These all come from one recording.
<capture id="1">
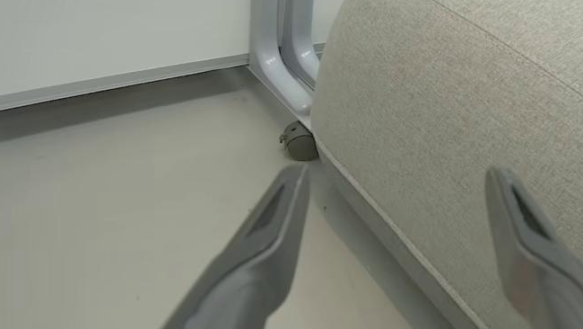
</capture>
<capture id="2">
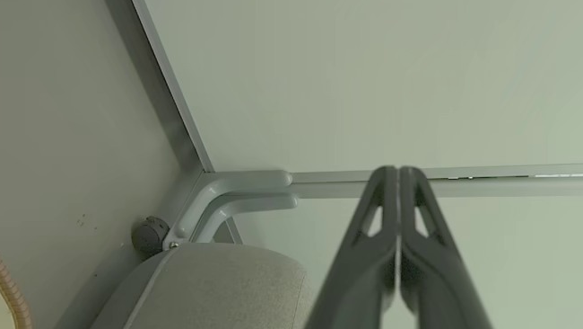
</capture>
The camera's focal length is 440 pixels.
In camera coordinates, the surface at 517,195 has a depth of 835 millimeters.
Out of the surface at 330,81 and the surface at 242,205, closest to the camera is the surface at 330,81.
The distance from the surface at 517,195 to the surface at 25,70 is 850 millimeters.
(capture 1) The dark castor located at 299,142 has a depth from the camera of 668 millimeters.
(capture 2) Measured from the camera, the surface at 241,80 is 807 millimeters away.
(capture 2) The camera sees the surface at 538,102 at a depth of 695 millimeters.
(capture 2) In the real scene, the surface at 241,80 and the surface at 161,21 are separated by 155 millimeters, point to point.
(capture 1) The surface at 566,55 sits 291 millimeters from the camera.
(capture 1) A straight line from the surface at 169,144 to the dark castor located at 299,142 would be 184 millimeters long.
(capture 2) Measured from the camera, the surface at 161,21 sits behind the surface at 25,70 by 116 millimeters.
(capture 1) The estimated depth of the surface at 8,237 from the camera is 549 millimeters.
